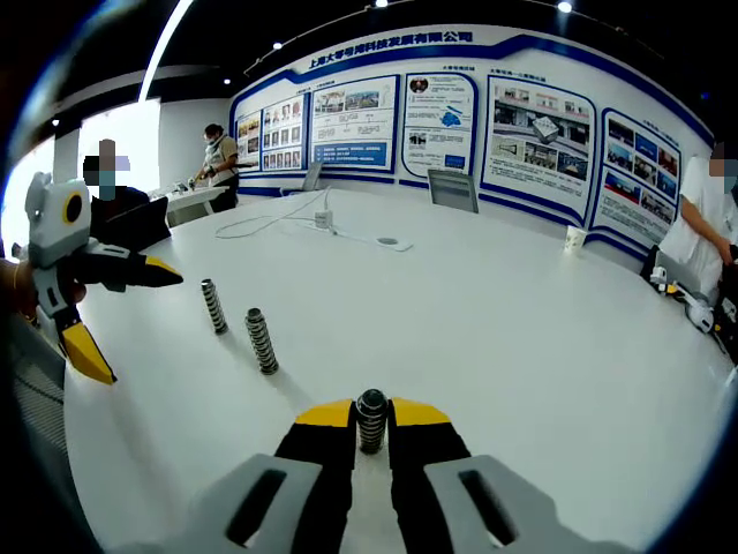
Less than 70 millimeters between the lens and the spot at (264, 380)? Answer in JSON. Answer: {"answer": false}
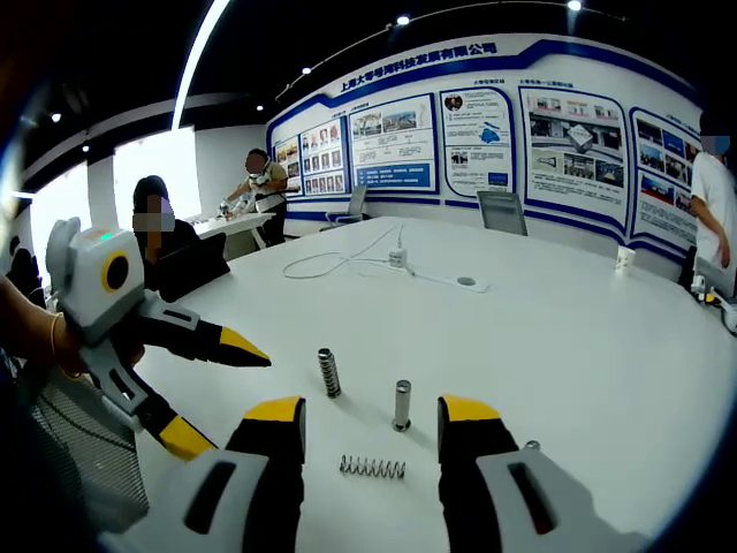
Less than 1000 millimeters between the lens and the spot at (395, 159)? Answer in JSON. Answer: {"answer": false}
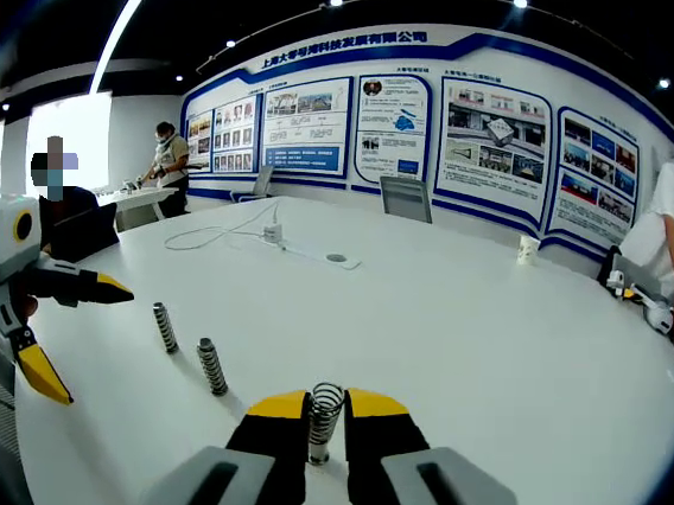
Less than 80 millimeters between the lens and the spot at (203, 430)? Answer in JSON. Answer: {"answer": false}
